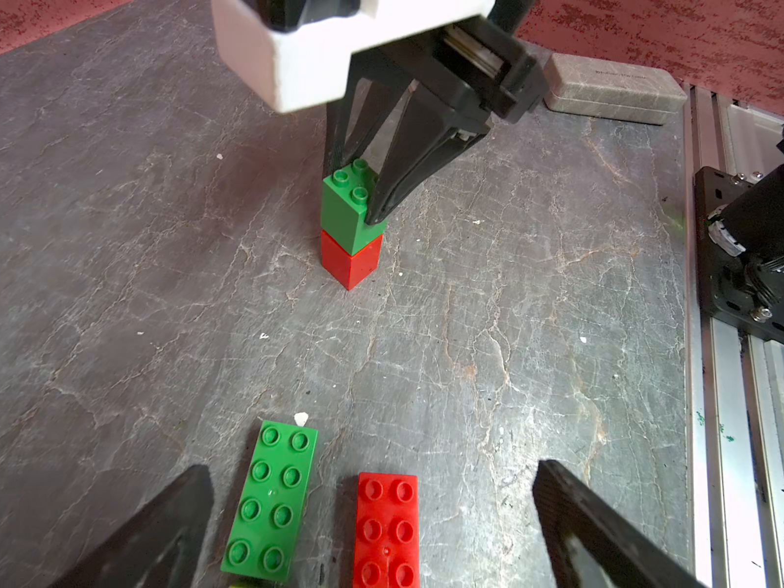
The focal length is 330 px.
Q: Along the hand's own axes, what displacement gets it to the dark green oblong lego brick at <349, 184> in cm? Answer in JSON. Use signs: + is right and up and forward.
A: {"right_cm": -1.4, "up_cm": 5.3, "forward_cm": 13.8}
